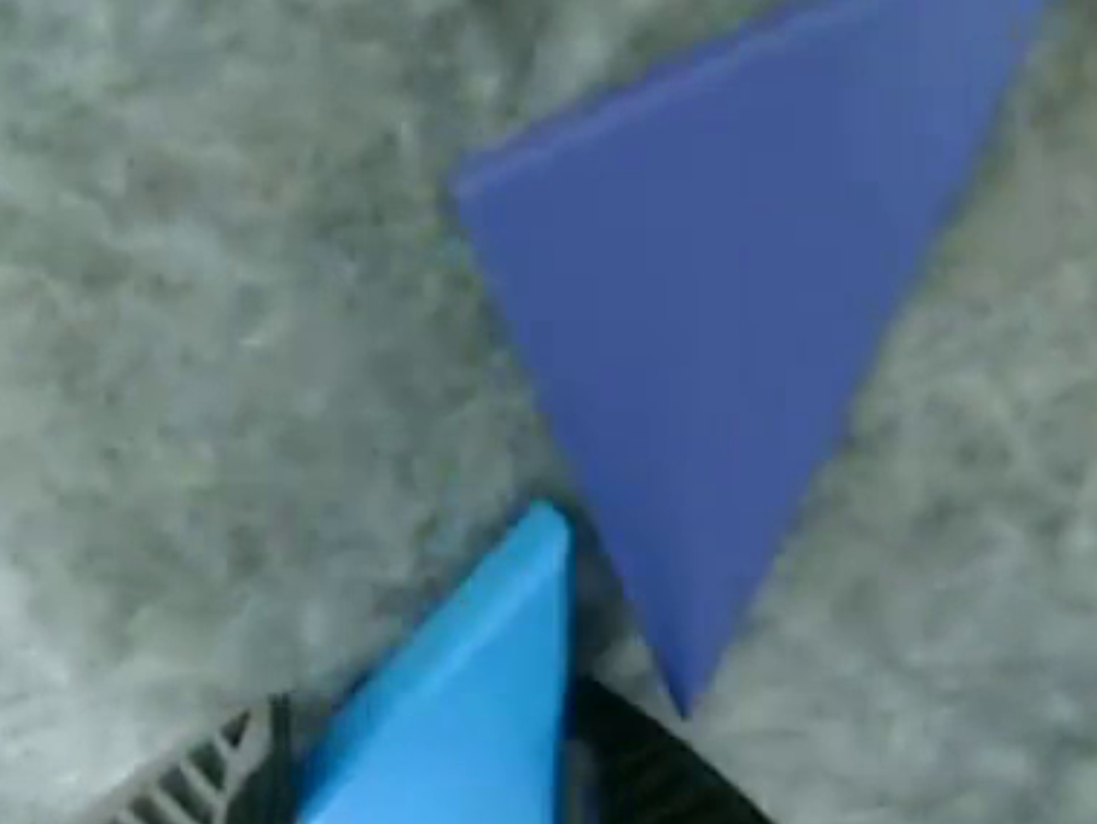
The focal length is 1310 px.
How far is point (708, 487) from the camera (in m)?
0.104
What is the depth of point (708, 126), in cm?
9.6
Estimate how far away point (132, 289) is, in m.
0.106
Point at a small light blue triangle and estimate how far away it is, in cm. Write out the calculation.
Position in the image: (461, 761)
Edges: (327, 731), (563, 741)
Apparent size = sqrt((563 - 327)**2 + (741 - 731)**2) = 236 px
True size ~ 2.1 cm
Depth = focal length * true size / apparent size = 1310 * 2.1 / 236 = 11.7 cm
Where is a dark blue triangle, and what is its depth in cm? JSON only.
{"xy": [752, 292], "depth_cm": 9.9}
